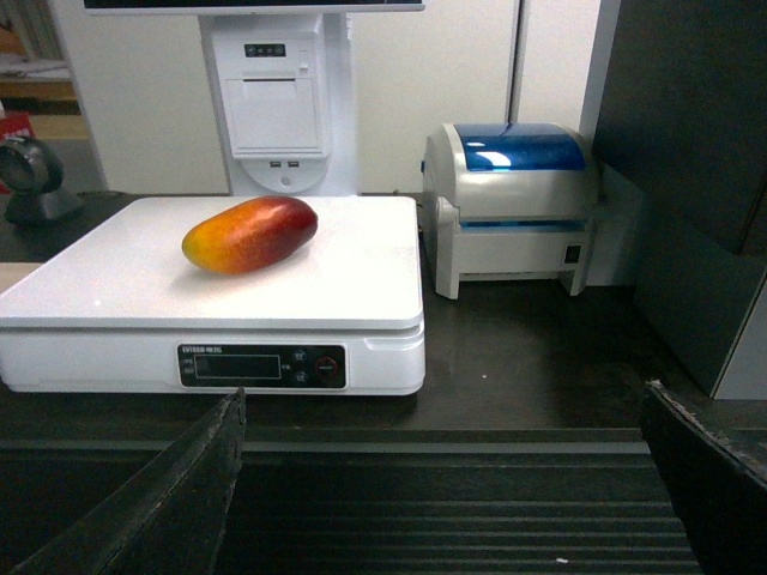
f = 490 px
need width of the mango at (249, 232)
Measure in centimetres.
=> 5.8
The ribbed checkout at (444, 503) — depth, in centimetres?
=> 41.9
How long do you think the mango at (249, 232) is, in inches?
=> 4.3
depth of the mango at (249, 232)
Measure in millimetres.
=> 402
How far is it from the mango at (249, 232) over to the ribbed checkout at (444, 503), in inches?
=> 11.2
